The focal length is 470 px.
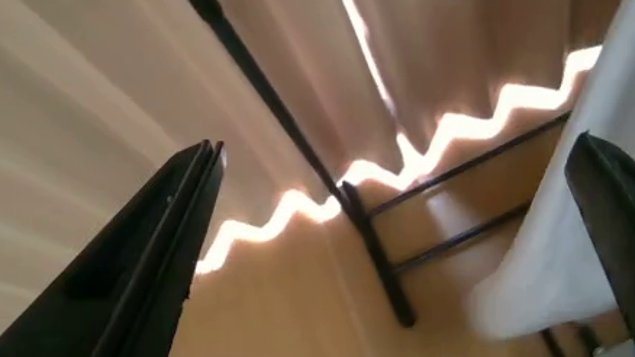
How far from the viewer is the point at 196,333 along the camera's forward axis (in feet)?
4.091

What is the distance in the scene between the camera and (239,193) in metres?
1.122

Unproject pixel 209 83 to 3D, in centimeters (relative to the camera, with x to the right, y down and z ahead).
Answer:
(-18.8, -16.7, 84.4)

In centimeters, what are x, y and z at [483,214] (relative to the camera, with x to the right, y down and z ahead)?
(39.0, 8.3, 108.8)

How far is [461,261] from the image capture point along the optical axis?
41.90 inches

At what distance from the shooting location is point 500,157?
1127mm

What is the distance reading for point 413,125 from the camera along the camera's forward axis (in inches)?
42.92

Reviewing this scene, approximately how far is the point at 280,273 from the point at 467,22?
2.442 feet

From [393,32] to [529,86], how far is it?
0.471m

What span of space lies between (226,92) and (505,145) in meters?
0.683

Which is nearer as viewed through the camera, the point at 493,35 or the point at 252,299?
the point at 493,35

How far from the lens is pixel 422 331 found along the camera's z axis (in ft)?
3.395

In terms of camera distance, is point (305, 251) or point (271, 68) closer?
point (271, 68)

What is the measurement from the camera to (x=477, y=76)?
1.044 metres

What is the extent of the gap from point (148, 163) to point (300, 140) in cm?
43.1

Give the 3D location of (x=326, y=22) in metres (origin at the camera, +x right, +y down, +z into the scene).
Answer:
(0.016, -0.264, 0.798)

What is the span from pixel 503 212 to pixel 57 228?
986mm

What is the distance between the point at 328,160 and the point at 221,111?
12.74 inches

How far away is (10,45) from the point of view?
703 millimetres

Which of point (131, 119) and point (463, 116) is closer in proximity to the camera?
point (131, 119)

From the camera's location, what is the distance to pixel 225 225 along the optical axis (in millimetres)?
1283
